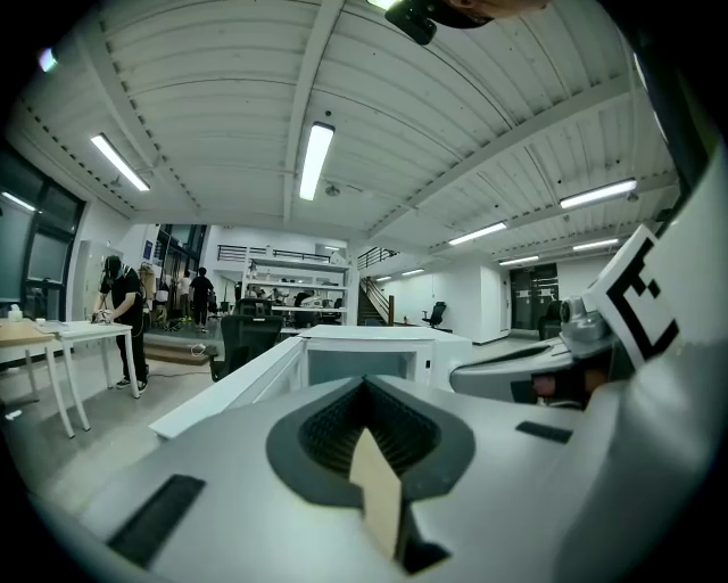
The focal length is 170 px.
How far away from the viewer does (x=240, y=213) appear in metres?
2.864

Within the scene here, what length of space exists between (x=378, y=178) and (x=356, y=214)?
1.099 metres

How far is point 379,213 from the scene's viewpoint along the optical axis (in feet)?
10.461

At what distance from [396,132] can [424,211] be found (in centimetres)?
165.7

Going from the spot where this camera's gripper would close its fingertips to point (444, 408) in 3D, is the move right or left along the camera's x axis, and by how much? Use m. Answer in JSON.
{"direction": "right", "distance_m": 0.026}

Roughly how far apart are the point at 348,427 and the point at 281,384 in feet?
0.741

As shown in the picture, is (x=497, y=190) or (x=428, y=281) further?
(x=428, y=281)

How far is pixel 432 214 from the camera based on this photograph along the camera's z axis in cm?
300.7

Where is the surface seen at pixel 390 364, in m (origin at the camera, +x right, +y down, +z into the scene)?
(0.110, 0.297, 0.659)

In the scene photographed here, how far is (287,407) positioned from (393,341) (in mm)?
387

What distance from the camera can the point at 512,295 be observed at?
4785 millimetres

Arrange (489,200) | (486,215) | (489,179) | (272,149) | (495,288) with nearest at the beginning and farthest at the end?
(272,149) < (489,179) < (489,200) < (486,215) < (495,288)

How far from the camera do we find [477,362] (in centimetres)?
13.4

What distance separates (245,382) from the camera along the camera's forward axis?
152 mm

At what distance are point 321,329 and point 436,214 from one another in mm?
3363

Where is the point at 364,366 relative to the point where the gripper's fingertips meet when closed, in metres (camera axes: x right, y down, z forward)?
(-0.004, 0.249, 0.554)

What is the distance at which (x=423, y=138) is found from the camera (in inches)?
57.79

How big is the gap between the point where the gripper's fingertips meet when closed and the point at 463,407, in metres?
0.062

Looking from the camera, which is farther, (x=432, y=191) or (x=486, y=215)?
(x=486, y=215)

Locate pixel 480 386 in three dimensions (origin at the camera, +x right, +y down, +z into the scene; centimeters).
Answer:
(9.2, 7.5, 11.0)

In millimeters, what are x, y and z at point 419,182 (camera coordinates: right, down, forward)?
(829, -1628, 2249)

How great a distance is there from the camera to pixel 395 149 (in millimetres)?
1684

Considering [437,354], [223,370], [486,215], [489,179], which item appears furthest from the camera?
[486,215]

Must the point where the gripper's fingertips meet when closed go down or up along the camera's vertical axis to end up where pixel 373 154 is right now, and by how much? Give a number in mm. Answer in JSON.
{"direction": "up", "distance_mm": 1735}

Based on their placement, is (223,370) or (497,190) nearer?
(223,370)

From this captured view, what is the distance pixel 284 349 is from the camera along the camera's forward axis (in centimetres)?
29.9

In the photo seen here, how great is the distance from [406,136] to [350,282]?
9.107 ft
